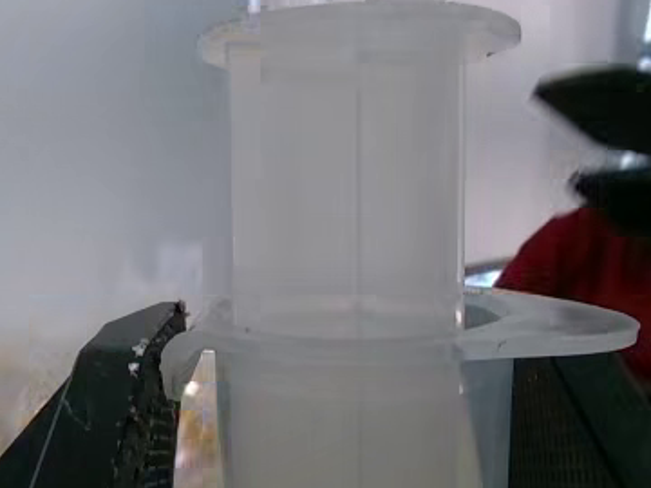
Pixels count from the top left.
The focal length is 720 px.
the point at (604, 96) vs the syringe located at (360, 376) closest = The syringe located at (360, 376).
